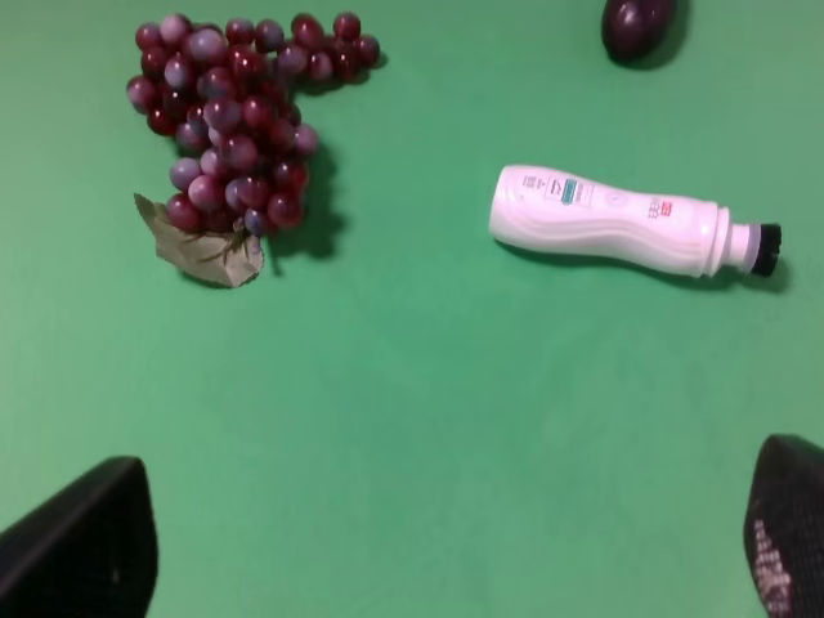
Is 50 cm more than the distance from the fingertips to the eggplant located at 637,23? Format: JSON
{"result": true}
